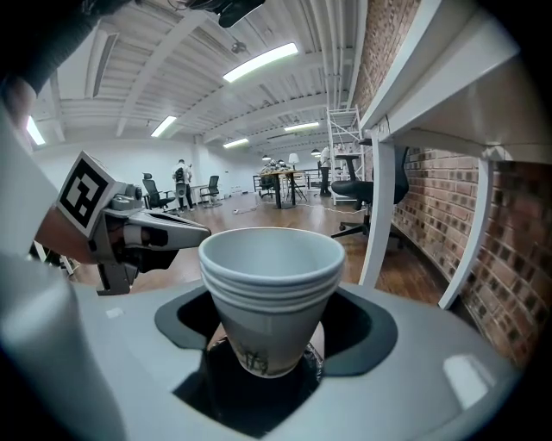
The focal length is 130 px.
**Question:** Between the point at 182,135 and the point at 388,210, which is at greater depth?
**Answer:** point at 182,135

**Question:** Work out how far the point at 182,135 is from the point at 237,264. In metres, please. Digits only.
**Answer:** 5.56

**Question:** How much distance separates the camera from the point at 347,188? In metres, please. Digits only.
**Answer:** 0.80

